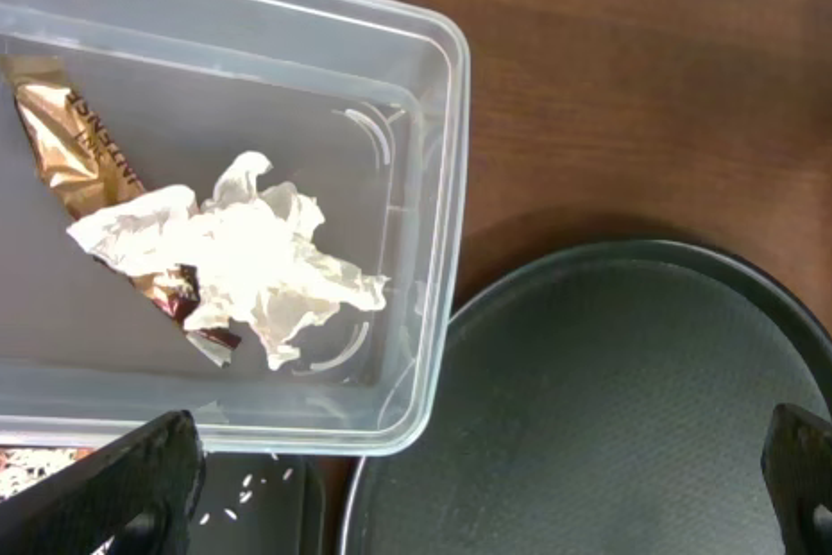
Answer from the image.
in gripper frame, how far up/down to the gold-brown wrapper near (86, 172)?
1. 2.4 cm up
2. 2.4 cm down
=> 2.
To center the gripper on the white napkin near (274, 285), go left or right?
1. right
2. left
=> 2.
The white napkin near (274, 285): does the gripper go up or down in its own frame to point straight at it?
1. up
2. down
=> 2.
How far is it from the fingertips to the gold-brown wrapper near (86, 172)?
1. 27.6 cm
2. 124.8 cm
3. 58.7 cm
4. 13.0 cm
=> 1.
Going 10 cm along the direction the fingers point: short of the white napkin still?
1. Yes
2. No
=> 1.
